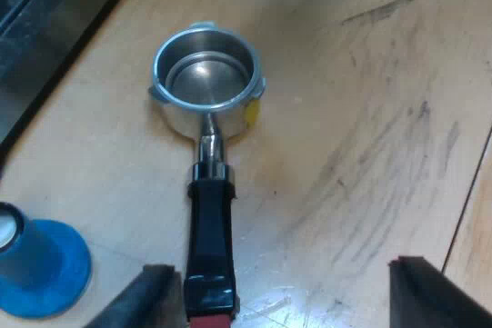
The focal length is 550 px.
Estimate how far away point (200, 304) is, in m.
0.261
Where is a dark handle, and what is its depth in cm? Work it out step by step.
Position in the image: (209, 283)
Edge pixels: (208, 179), (210, 314)
Size in pixels = √((210 - 208)² + (314 - 179)²) = 135 px
Physical size ≈ 6.9 cm
Distance = focal length × physical size / size in pixels = 550 × 6.9 / 135 = 28.1 cm
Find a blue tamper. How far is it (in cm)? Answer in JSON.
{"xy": [35, 260], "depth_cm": 24.3}
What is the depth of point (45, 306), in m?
0.267
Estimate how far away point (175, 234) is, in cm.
29.9
